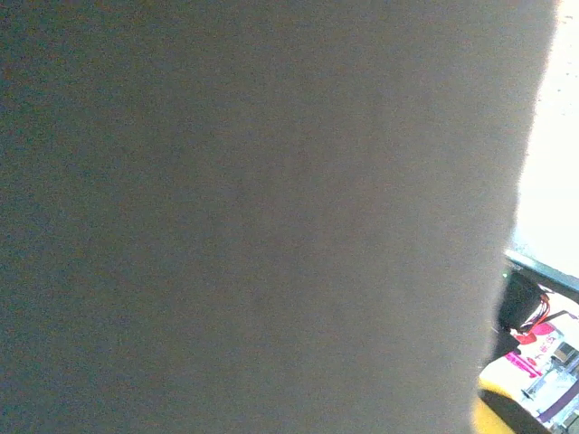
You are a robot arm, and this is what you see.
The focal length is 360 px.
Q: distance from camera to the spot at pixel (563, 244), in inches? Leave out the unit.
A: 10.6
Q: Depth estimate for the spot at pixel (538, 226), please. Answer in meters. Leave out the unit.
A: 0.270
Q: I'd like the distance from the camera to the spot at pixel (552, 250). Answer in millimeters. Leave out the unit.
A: 300
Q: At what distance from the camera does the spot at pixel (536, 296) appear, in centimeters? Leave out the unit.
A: 41.6
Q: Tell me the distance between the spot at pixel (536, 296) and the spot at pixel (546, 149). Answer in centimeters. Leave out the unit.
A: 31.7
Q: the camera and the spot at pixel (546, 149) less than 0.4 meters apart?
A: yes
